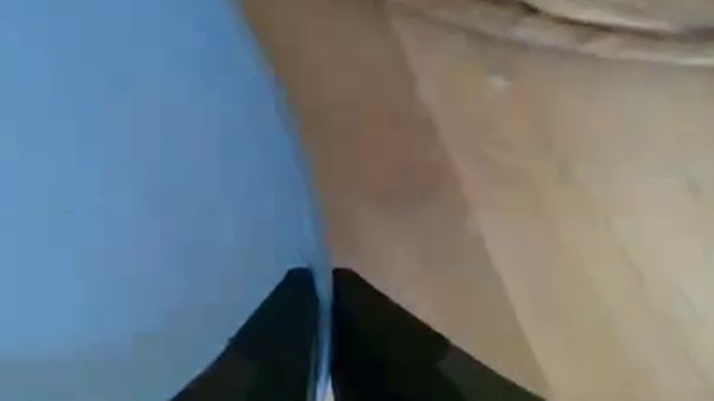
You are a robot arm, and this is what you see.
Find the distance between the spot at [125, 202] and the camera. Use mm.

The camera is 125 mm from the spot at [125, 202].

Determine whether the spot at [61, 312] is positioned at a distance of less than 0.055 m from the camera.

no

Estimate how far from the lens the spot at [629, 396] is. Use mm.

158 mm or so.

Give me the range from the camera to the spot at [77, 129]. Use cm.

12.4 cm.

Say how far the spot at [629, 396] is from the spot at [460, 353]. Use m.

0.109 m

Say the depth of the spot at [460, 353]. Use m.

Approximately 0.071 m.

